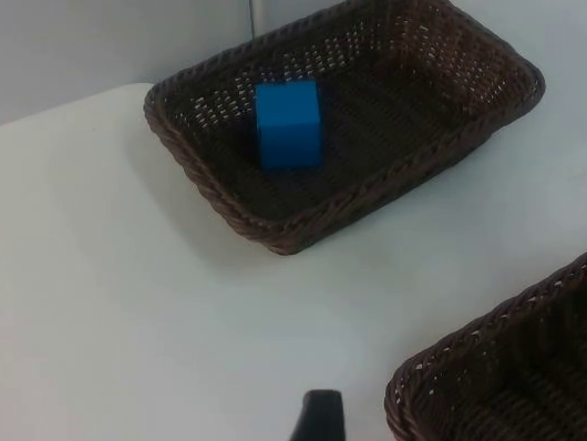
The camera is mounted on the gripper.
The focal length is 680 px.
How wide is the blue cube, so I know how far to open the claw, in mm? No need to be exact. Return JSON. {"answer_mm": 51}
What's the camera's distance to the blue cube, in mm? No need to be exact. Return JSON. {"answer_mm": 529}
